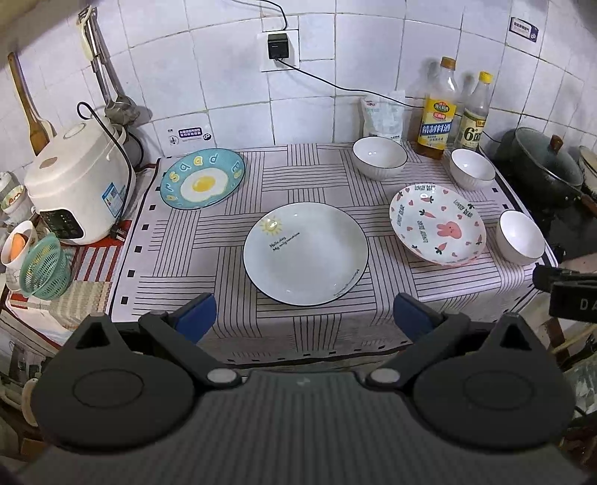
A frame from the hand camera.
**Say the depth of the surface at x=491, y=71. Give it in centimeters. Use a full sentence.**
The distance between the lens and the surface at x=491, y=71 is 48.4 cm.

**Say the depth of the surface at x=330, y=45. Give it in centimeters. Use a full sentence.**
The distance between the lens and the surface at x=330, y=45 is 46.5 cm.

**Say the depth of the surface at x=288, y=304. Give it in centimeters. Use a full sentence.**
The distance between the lens and the surface at x=288, y=304 is 38.0 cm.

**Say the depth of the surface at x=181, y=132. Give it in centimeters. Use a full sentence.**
The distance between the lens and the surface at x=181, y=132 is 59.2 cm.

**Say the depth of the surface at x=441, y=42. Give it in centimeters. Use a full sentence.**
The distance between the lens and the surface at x=441, y=42 is 44.3 cm.

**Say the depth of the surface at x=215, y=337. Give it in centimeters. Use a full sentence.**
The distance between the lens and the surface at x=215, y=337 is 40.9 cm.

